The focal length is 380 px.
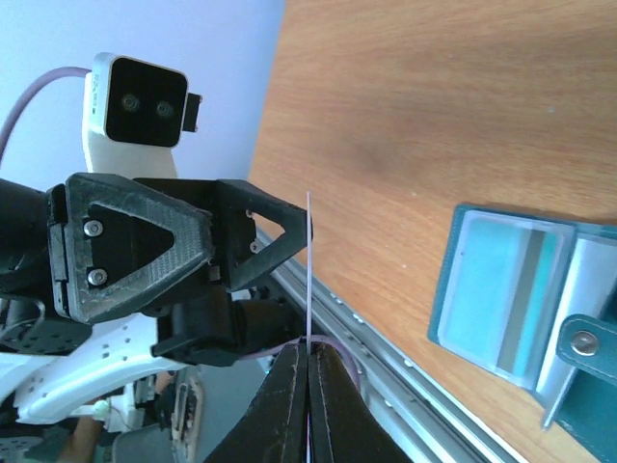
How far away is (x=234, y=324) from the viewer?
1.319ft

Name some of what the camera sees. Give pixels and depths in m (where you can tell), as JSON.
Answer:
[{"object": "card holder", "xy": [501, 300], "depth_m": 0.227}, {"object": "credit card", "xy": [308, 261]}]

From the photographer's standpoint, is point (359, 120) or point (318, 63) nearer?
point (359, 120)

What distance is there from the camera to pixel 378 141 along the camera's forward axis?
1.181 feet

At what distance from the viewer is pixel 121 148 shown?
7.93 inches

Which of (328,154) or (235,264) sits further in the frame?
(328,154)

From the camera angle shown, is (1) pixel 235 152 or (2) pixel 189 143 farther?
(1) pixel 235 152

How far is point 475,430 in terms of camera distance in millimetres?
255

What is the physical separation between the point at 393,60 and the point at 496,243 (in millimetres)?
206

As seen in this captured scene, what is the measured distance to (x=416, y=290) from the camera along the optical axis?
0.998 ft

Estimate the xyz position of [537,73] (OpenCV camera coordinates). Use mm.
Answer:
(145, -97, 235)

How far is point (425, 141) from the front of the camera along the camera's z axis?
30.9 centimetres

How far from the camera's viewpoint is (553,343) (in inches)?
8.01

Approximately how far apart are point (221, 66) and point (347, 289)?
0.444m

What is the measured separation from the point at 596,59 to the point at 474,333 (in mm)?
172

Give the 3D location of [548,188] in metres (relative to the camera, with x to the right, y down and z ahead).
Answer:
(0.145, -0.024, 0.225)

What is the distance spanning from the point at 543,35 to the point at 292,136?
1.054 feet

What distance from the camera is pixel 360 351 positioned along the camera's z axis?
1.191ft
